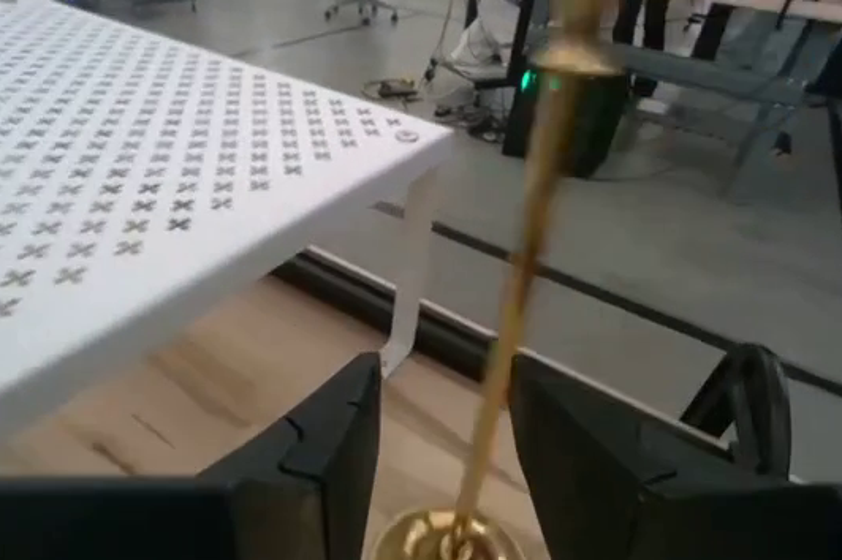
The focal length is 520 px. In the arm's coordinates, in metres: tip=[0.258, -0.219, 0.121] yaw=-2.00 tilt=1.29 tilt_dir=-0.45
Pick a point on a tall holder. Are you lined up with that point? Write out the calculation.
Tall holder: pixel (440, 538)
Where the gripper would land if it went straight down: (447, 382)
Error right in the image ≈ 0.012 m
Error up in the image ≈ 0.017 m (measured parallel to the ground, though from here the point appears below the landing spot)
Image right, in the arm's axes = (cos(yaw), sin(yaw)) = (cos(-2.00), sin(-2.00)) = (-0.416, -0.909)
Image up, in the arm's axes = (-sin(yaw), cos(yaw)) = (0.909, -0.416)
Move = error right · image right + error up · image up = 0.012 · (-0.416, -0.909) + 0.017 · (0.909, -0.416) = (0.010, -0.018) m
Target = tip + move = (0.258, -0.219) + (0.010, -0.018) = (0.268, -0.237) m
Length of the move = √(0.010² + (-0.018)²) = 0.021 m
Lined up (within 0.02 m)? 0.021 ≥ 0.02, so no
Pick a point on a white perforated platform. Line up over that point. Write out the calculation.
White perforated platform: pixel (121, 168)
Where the gripper would land if it went straight down: (447, 382)
Error right in the image ≈ -0.104 m
Error up in the image ≈ 0.085 m
Image right, in the arm's axes = (cos(yaw), sin(yaw)) = (cos(-2.00), sin(-2.00)) = (-0.416, -0.909)
Image up, in the arm's axes = (-sin(yaw), cos(yaw)) = (0.909, -0.416)
Move = error right · image right + error up · image up = -0.104 · (-0.416, -0.909) + 0.085 · (0.909, -0.416) = (0.121, 0.059) m
Target = tip + move = (0.258, -0.219) + (0.121, 0.059) = (0.379, -0.160) m
Length of the move = √(0.121² + 0.059²) = 0.135 m
Already lined up (within 0.02 m)? 0.135 ≥ 0.02, so no
